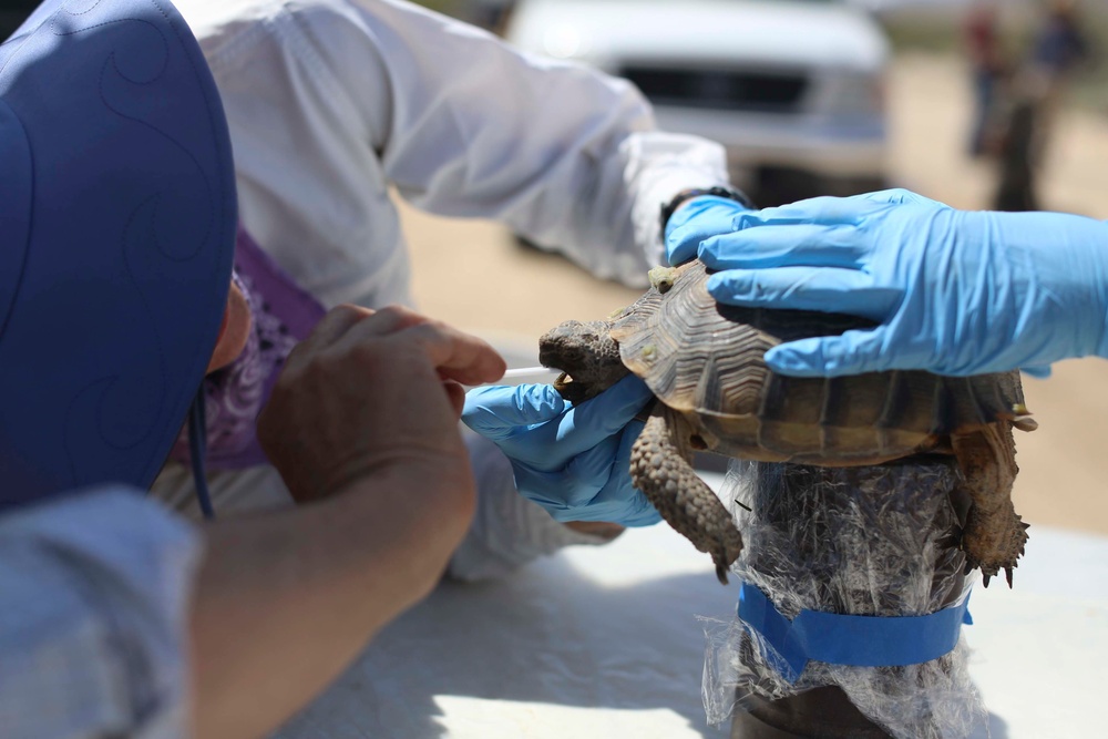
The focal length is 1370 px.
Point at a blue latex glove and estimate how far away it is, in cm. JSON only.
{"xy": [568, 448], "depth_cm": 70.8}
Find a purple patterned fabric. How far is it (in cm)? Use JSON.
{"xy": [256, 359], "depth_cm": 82.8}
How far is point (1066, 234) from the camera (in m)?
0.61
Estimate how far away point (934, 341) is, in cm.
59.4
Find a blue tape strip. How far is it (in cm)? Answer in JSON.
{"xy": [851, 634], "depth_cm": 64.2}
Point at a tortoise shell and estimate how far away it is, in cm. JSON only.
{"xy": [790, 407], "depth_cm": 61.4}
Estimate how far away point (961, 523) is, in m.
0.65
